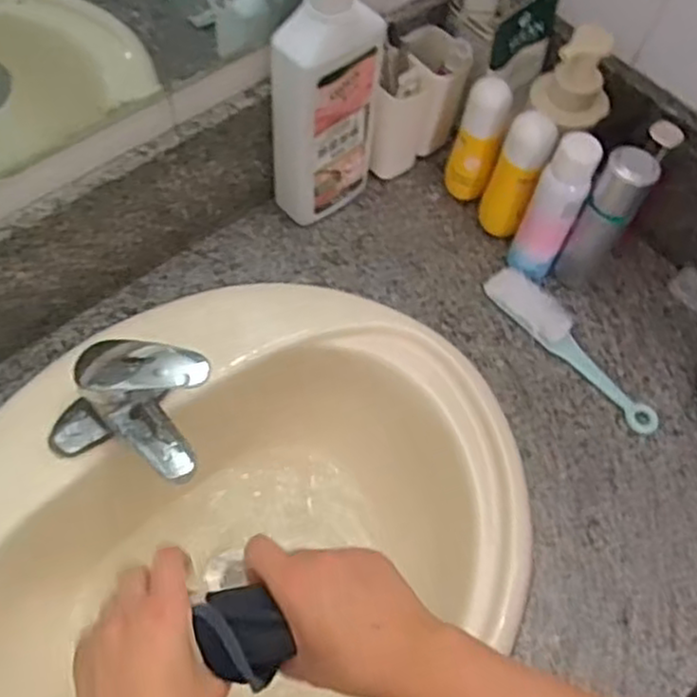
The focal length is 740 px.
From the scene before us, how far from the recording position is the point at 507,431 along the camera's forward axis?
0.671 metres

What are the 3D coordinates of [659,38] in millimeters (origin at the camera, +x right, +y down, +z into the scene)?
(288, -288, 681)

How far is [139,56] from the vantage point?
0.864 meters

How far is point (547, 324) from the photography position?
0.717 metres

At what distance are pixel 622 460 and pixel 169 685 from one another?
44.0cm

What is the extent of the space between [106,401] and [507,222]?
1.409 feet

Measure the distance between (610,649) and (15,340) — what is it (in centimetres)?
57.4

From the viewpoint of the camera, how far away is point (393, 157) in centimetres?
80.1

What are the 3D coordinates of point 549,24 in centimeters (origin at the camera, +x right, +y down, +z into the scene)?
(19.9, -32.2, 72.7)

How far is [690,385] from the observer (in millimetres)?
716

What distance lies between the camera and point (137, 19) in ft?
2.928

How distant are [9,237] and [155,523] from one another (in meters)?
0.284

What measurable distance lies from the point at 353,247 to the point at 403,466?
230 mm

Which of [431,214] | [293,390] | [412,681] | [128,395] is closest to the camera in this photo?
[412,681]

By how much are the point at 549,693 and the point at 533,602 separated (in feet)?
0.788

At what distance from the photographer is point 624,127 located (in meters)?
0.720

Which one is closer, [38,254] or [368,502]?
[38,254]

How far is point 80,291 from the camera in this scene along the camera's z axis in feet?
2.267

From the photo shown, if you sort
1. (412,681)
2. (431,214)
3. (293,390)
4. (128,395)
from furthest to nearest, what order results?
(431,214) → (293,390) → (128,395) → (412,681)

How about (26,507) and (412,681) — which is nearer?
(412,681)

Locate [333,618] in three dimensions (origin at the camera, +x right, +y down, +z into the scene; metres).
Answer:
(-0.009, 0.156, 0.434)

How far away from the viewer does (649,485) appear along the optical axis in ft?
2.187

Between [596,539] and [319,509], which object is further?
[319,509]
